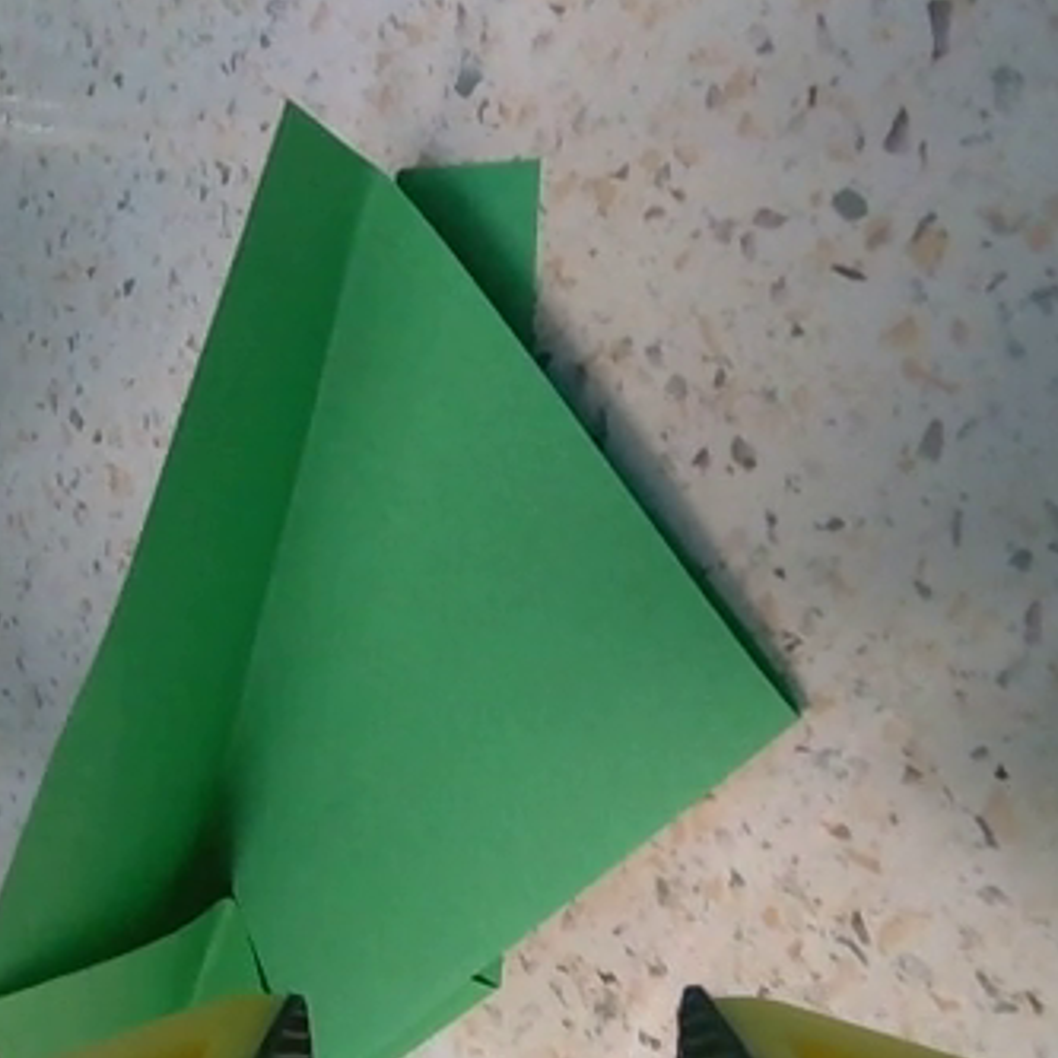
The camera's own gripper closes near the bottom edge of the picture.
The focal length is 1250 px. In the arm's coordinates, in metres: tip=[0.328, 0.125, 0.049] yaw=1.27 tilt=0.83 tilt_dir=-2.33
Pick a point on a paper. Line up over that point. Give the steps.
Paper: at (414, 675)
Spot straight below the gripper: (792, 904)
Gap right in the image ≈ -0.049 m
Gap up in the image ≈ 0.017 m
Image right, in the arm's axes = (cos(yaw), sin(yaw)) = (cos(1.27), sin(1.27)) = (0.296, 0.955)
Image up, in the arm's axes = (-sin(yaw), cos(yaw)) = (-0.955, 0.296)
Move = gap right × image right + gap up × image up = -0.049 × (0.296, 0.955) + 0.017 × (-0.955, 0.296) = (-0.031, -0.042) m
Goal = tip + move = (0.328, 0.125) + (-0.031, -0.042) = (0.297, 0.083) m
Length of the move = √((-0.031)² + (-0.042)²) = 0.052 m
Lined up before moving (within 0.02 m)? 0.052 ≥ 0.02, so no
